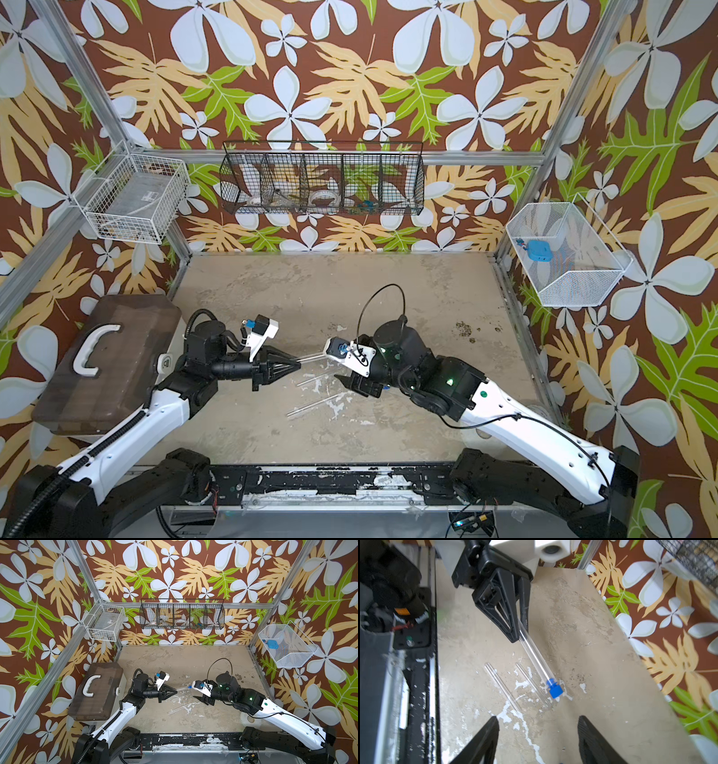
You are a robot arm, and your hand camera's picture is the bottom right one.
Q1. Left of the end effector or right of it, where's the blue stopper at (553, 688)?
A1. For the blue stopper at (553, 688), it's right.

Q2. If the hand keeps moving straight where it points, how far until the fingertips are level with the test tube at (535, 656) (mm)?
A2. Roughly 72 millimeters.

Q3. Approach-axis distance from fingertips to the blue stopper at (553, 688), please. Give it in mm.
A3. 48 millimeters ahead.

